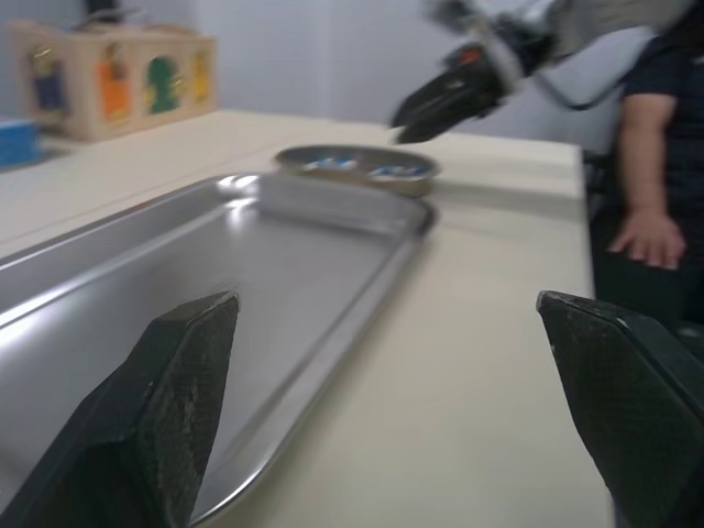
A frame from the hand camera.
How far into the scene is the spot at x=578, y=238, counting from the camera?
0.335 m
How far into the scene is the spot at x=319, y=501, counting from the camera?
0.142 m
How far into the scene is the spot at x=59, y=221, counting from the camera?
0.347 m
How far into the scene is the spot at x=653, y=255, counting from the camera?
0.937 m
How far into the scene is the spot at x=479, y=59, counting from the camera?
0.346 m
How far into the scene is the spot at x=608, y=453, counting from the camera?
0.076 m
